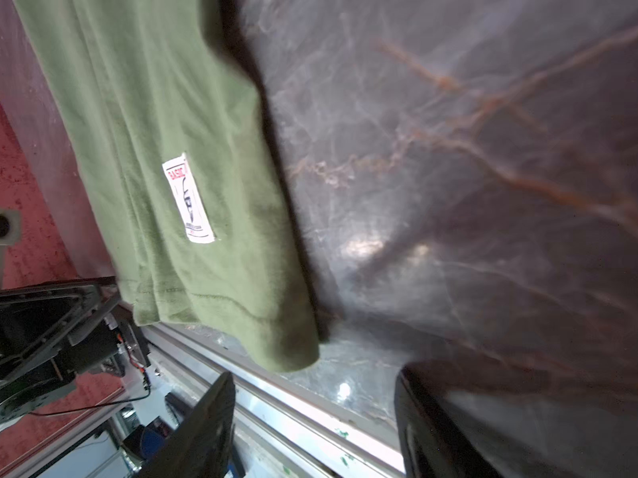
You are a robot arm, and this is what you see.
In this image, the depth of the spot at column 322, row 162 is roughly 0.08 m.
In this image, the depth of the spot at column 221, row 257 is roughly 0.13 m.
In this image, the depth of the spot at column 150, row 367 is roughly 0.34 m.
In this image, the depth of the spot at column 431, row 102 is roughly 0.06 m.
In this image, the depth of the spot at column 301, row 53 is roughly 0.08 m.
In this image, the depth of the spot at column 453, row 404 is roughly 0.08 m.
